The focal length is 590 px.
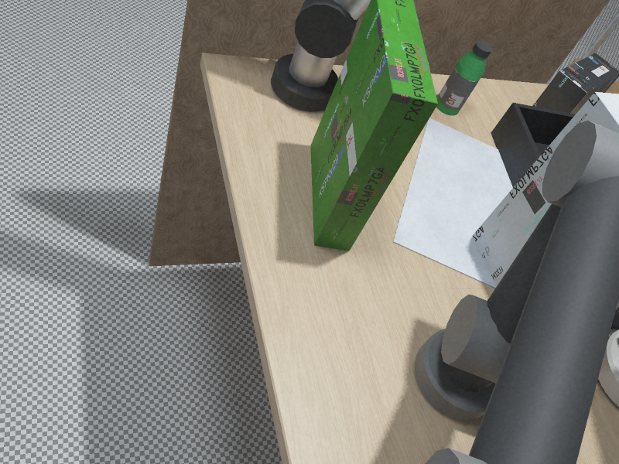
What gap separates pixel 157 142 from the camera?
6.412ft

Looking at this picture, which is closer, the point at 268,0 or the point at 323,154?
the point at 323,154

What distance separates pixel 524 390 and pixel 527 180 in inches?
17.94

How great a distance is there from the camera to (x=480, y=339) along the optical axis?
0.625 m

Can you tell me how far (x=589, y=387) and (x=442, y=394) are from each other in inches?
11.49

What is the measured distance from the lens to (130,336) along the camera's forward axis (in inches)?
60.18

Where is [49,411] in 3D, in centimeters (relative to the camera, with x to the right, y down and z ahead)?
(-60.3, 41.5, 136.3)

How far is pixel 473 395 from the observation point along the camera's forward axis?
0.697 meters

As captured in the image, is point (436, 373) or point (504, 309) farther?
point (436, 373)

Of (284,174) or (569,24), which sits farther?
(569,24)

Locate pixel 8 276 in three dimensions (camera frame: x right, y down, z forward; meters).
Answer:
(-0.781, 0.116, 1.529)

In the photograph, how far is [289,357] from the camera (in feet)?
2.281

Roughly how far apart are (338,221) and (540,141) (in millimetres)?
548

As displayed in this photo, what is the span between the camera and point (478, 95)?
1.154 m

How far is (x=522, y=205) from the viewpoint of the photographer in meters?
0.804

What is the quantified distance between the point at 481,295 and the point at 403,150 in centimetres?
29.1

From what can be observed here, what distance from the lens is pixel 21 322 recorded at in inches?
57.72
